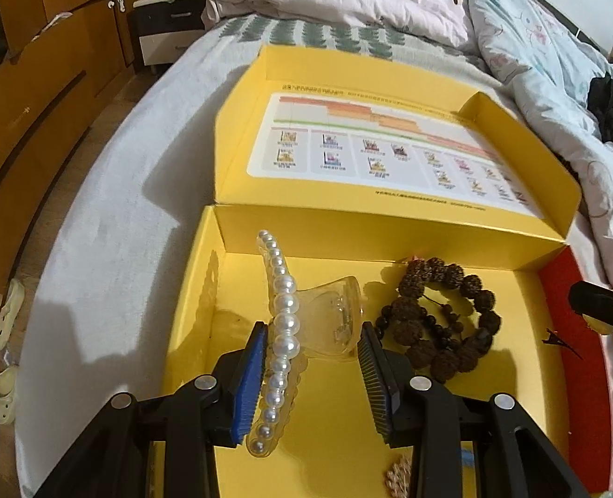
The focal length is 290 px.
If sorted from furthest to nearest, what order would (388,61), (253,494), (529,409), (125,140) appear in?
(388,61)
(125,140)
(529,409)
(253,494)

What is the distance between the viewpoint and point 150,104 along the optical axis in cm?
31.7

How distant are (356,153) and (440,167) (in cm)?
7.8

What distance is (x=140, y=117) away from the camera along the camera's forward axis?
0.300m

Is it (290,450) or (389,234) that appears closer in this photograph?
(290,450)

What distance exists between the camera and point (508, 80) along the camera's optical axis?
18.11 inches

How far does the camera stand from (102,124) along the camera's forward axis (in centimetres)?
89.6

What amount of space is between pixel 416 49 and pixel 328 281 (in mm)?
522

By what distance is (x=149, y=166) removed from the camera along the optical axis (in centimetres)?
24.5

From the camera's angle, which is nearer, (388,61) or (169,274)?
(169,274)

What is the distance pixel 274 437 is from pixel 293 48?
1.299 feet

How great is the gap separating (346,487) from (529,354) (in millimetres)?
186

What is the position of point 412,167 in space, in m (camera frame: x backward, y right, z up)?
(-0.223, 0.088, 0.068)

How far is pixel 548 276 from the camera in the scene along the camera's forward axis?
0.218 metres

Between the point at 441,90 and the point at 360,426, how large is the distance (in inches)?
16.45

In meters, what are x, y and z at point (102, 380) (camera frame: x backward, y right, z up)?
(-0.145, -0.141, -0.089)

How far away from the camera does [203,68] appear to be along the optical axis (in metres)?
0.356

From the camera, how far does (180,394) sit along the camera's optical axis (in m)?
0.068

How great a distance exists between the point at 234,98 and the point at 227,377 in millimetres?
179

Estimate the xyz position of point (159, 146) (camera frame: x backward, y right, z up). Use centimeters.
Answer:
(-25.9, -15.3, 10.7)

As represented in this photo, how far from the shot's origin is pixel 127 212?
217 mm

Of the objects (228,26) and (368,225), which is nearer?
(368,225)

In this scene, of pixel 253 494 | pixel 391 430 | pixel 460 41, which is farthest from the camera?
pixel 460 41
